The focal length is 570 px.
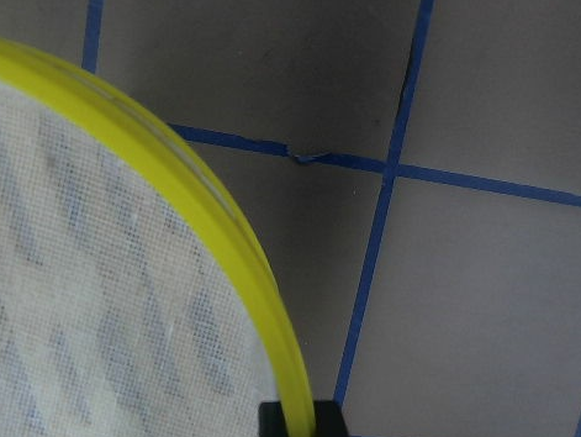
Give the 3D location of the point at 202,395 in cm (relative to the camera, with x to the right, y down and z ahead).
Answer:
(-2.7, 5.4, 17.3)

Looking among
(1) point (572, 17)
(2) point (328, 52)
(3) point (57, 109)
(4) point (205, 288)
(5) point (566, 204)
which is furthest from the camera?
(5) point (566, 204)

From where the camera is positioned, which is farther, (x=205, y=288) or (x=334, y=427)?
(x=205, y=288)

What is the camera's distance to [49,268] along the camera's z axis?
0.552 ft

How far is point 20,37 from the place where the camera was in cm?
38.7

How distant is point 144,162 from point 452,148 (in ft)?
1.24

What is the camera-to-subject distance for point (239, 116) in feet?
1.40

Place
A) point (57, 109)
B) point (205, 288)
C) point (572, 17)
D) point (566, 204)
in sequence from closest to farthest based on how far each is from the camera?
point (57, 109) → point (205, 288) → point (572, 17) → point (566, 204)

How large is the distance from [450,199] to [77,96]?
1.288ft

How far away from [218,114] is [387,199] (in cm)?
15.1

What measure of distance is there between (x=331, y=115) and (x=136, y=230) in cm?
30.0

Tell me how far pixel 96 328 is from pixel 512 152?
0.40 meters

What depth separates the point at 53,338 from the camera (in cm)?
17.4

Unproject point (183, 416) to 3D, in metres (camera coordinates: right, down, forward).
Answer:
(-0.033, 0.062, 0.175)

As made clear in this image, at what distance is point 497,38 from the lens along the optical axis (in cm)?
45.2

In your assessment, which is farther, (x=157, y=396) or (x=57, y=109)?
(x=157, y=396)

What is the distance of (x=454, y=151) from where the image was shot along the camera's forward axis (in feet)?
1.52

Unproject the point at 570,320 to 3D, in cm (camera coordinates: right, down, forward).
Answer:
(24.8, 9.0, 51.8)

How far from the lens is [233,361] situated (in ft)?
0.55

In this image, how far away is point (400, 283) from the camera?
0.48m

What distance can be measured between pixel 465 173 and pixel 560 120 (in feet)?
0.29

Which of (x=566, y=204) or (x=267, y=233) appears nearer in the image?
(x=267, y=233)

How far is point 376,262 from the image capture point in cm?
47.2
